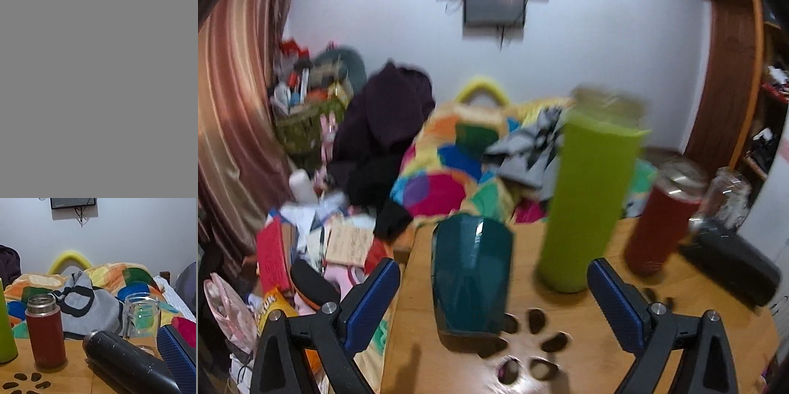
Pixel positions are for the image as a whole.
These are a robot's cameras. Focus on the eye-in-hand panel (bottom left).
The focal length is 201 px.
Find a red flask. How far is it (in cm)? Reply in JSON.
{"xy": [45, 331], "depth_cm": 31.6}
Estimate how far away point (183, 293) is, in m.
1.604
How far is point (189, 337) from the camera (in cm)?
49.2
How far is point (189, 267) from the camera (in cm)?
162.4
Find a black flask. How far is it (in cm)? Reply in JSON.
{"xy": [136, 374], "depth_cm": 22.9}
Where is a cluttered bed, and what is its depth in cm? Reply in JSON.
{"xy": [108, 282], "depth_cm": 100.9}
